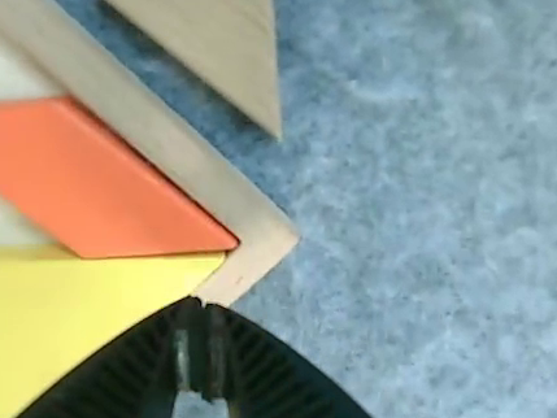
Determine whether pixel (291, 274) is positioned farther from the camera than the tan triangle seen at (207, 29).
Yes.
What's the distance from my viewpoint to pixel (507, 269), in mm? Tell me briefly.
Its depth is about 144 millimeters.
Estimate how far from the lens pixel (161, 49) is. (Unit: mm) Tell me briefly.
Maybe 121 millimeters.
Along the viewing direction, how far away is pixel (282, 296), in mm? Tell me briefly.
Looks like 144 millimeters.
Pixel (492, 264) or pixel (291, 22), farther from camera? Tell me briefly.
Pixel (492, 264) is the more distant one.
In this picture, how far from the camera is pixel (186, 40), in mm? Tell me briefly.
Roughly 112 millimeters.
